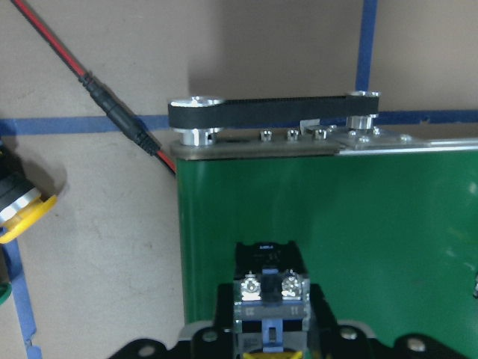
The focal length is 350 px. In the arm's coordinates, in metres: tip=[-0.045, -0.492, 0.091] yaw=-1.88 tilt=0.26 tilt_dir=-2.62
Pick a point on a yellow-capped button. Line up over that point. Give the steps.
Yellow-capped button: at (268, 287)
Where the gripper would land: (267, 305)
Error right in the image ≈ -0.005 m
Error up in the image ≈ 0.023 m
Image right, in the arm's axes = (cos(yaw), sin(yaw)) = (cos(-1.88), sin(-1.88)) = (-0.304, -0.953)
Image up, in the arm's axes = (-sin(yaw), cos(yaw)) = (0.953, -0.304)
Move = error right × image right + error up × image up = -0.005 × (-0.304, -0.953) + 0.023 × (0.953, -0.304) = (0.023, -0.002) m
New position = tip + move = (-0.045, -0.492) + (0.023, -0.002) = (-0.022, -0.494) m
Distance to move = √(0.023² + (-0.002)²) = 0.023 m
Lined up to begin with (within 0.02 m)? 0.023 ≥ 0.02, so no
